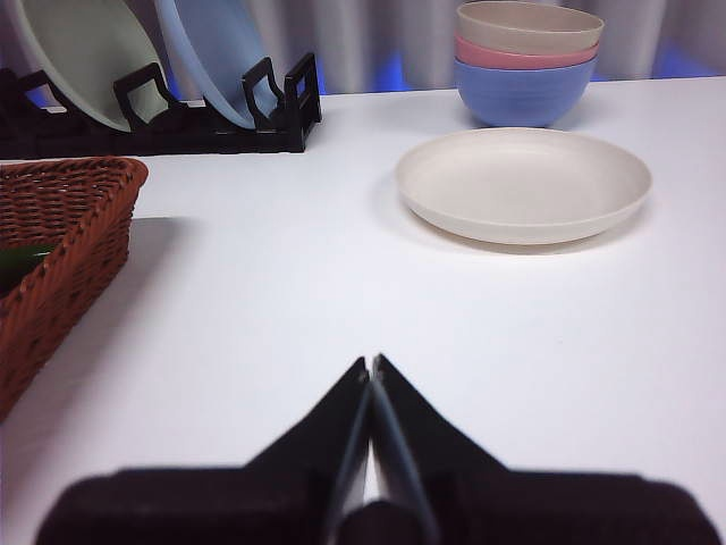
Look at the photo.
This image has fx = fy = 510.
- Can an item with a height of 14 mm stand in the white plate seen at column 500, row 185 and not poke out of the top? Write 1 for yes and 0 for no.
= 1
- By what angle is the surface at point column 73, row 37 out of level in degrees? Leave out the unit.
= 76
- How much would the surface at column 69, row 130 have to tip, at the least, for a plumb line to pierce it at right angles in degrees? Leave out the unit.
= 5
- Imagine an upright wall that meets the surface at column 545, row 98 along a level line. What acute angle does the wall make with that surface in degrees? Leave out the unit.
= 21
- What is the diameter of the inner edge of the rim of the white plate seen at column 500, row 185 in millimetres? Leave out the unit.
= 191
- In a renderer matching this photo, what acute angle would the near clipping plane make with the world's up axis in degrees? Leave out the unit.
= 34
